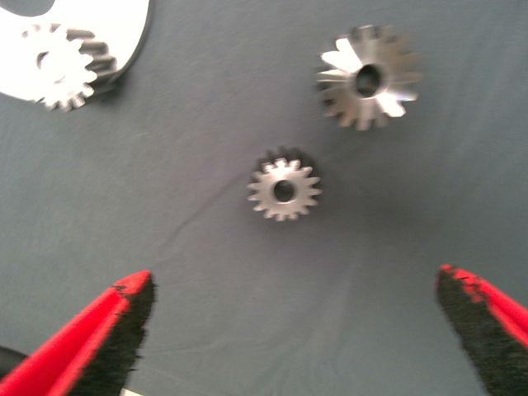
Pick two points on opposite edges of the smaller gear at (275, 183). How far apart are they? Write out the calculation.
Physical size ≈ 3.8 cm
Edges: (257, 171), (309, 206)
Apparent size = √((309 − 257)² + (206 − 171)²) = 63 px
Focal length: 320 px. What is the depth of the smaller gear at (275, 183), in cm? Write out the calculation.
Depth = focal length × physical size ÷ apparent size = 320 × 3.8 ÷ 63 = 19.3 cm
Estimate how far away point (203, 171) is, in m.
0.212
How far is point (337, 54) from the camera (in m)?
0.152
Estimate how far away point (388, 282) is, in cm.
24.3
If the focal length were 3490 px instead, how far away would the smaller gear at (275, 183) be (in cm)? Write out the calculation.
Depth = focal length × physical size ÷ apparent size = 3490 × 3.8 ÷ 63 = 210.5 cm
